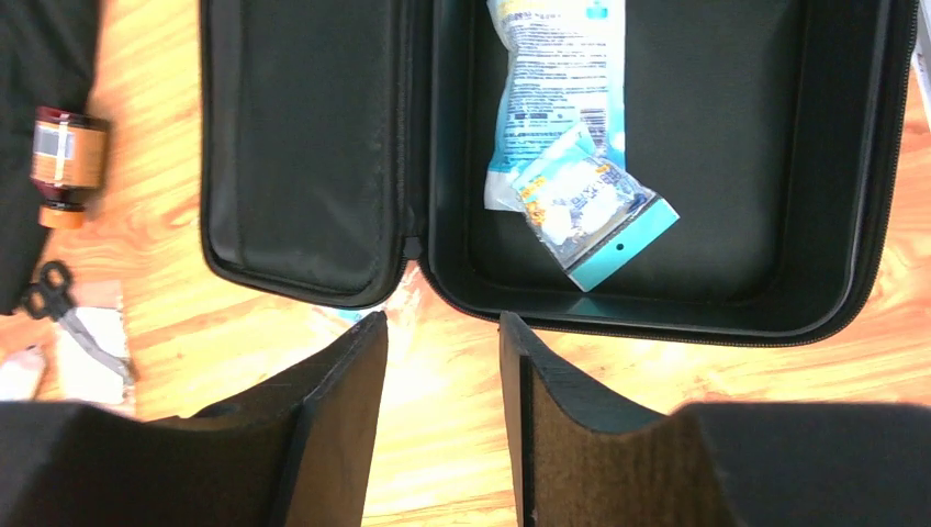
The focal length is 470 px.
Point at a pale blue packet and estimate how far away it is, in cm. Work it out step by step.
Position in the image: (560, 35)
Edge pixels: (500, 105), (623, 105)
Apparent size = 623 - 500 = 123 px
Real size ~ 8.0 cm
Distance from the camera = focal length * real size / apparent size = 470 * 8.0 / 123 = 30.6 cm
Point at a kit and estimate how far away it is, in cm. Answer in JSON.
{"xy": [354, 92], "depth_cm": 28.0}
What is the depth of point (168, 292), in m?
0.420
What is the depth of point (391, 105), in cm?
26.0
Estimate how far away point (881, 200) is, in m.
0.218
